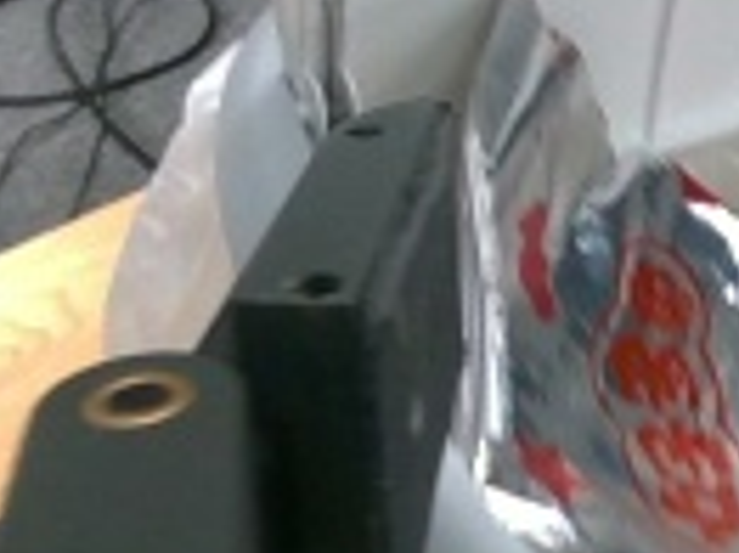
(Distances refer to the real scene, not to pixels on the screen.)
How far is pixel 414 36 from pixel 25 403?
30.0cm

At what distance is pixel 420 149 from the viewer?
0.10 m

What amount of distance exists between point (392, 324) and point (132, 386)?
0.02 metres

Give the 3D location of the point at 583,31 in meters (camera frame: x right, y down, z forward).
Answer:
(0.039, -0.044, 0.217)

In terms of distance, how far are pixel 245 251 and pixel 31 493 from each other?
0.366ft

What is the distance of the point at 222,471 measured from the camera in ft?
0.24

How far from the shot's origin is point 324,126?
0.641 feet

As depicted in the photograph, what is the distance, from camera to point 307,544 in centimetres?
8.7

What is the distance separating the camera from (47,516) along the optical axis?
0.233ft

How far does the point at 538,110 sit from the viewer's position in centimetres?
20.1

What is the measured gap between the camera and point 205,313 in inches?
8.20

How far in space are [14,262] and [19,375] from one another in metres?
0.06

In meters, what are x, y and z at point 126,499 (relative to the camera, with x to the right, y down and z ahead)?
(-0.013, 0.012, 0.072)

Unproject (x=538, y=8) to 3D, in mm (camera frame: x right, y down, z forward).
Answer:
(29, -46, 206)

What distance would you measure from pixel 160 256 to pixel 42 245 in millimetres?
308

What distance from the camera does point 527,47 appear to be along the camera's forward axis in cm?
20.2

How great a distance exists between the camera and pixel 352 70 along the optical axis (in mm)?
198
